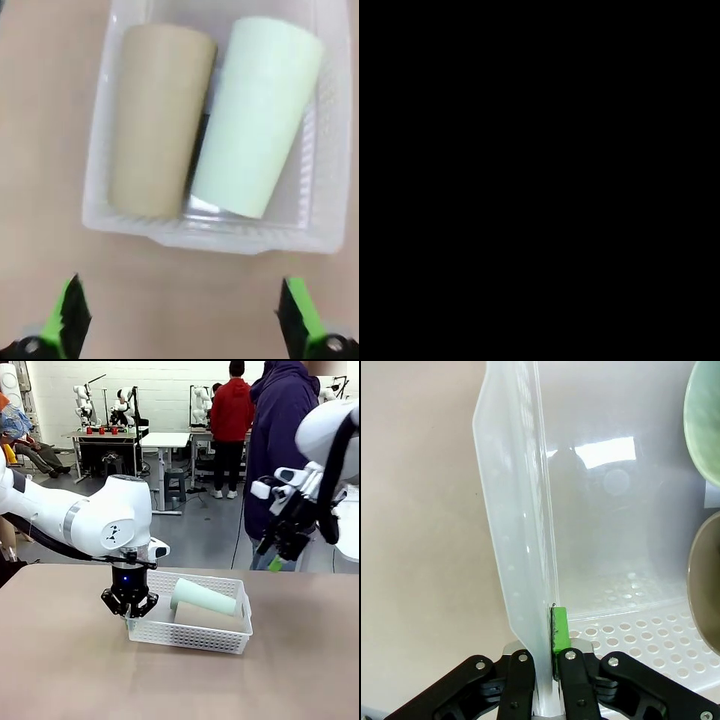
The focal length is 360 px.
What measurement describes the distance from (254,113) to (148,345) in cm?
24.7

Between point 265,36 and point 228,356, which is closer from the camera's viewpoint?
point 265,36

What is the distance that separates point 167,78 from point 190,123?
0.135ft

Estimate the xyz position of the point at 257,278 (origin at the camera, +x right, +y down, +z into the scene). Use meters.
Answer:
(0.076, 0.096, 0.330)

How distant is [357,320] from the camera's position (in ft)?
1.015

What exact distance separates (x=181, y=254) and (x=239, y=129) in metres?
0.143

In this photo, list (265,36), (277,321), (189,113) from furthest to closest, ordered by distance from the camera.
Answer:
(277,321), (189,113), (265,36)

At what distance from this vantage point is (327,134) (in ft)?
1.067

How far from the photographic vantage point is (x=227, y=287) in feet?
1.090

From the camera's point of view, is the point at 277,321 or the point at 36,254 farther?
the point at 36,254

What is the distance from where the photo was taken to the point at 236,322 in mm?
326

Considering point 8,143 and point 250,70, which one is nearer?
point 250,70

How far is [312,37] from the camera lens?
25.2 cm

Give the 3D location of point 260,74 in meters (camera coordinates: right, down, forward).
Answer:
(0.061, -0.079, 0.255)

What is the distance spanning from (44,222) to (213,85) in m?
0.232

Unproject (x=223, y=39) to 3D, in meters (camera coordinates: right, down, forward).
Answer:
(0.048, -0.152, 0.363)

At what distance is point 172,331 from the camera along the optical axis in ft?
1.093

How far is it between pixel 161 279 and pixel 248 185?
13.7 cm

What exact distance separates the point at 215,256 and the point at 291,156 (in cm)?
12.4

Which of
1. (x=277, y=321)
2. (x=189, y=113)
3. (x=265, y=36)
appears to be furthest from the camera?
(x=277, y=321)

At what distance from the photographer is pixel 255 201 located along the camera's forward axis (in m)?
0.274

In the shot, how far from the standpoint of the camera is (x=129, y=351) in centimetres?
33.5

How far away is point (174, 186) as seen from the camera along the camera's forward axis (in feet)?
0.972
